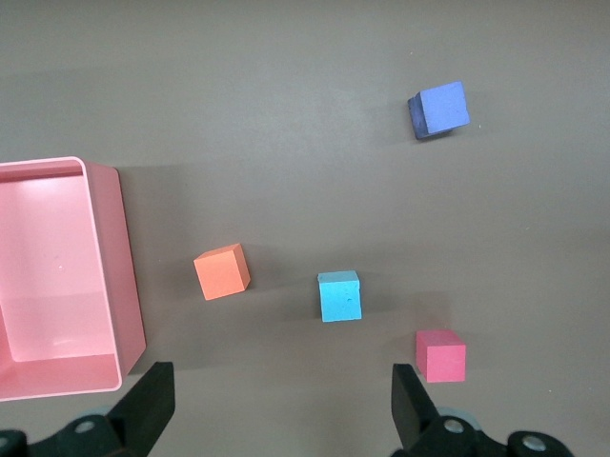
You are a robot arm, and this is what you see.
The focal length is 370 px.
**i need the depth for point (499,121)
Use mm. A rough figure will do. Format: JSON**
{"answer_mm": 558}

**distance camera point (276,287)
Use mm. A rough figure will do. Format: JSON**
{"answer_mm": 594}

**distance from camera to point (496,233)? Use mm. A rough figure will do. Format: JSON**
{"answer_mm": 583}

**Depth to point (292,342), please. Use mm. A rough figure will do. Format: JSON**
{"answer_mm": 607}

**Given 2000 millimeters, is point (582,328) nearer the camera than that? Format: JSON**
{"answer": true}

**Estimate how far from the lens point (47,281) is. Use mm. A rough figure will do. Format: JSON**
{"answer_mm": 586}

